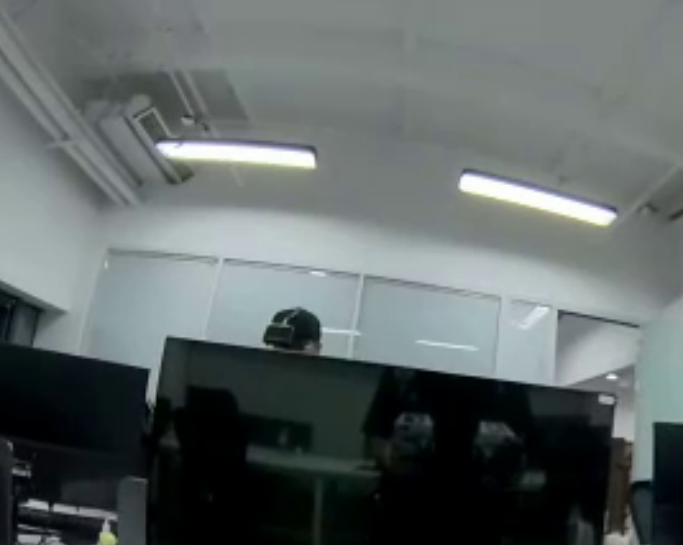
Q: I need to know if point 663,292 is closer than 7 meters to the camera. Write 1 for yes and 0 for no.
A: 1
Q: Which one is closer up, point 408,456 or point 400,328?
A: point 408,456
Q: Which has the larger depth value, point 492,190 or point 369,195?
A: point 369,195
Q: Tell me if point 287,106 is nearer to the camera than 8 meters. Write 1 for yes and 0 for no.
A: 1
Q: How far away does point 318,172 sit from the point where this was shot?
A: 3.56 meters
